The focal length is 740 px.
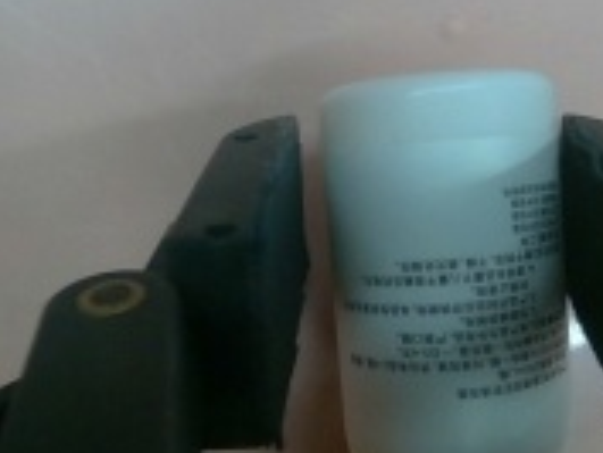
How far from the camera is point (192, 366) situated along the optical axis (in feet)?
0.247

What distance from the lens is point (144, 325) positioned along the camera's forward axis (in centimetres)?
7.2

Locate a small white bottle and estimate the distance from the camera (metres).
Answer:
(447, 311), 0.088 metres

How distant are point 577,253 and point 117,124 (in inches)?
2.68

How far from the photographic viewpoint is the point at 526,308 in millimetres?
89

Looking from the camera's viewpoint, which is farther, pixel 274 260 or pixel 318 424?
pixel 318 424

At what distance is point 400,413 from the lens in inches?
3.58

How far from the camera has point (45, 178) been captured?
0.370 feet

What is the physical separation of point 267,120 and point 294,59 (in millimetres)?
11

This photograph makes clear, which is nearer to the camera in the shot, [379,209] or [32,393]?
[32,393]

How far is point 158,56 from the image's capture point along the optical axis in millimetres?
111

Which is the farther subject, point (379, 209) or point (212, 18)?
point (212, 18)

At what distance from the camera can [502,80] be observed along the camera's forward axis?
8.6cm

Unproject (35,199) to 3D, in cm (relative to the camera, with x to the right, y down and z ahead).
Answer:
(-3.8, -0.4, 11.3)

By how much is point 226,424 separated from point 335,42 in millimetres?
59

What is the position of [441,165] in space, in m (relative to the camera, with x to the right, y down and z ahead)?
(0.017, -0.007, 0.086)

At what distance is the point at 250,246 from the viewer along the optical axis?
0.076 metres

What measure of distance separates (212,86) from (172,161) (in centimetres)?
1.3
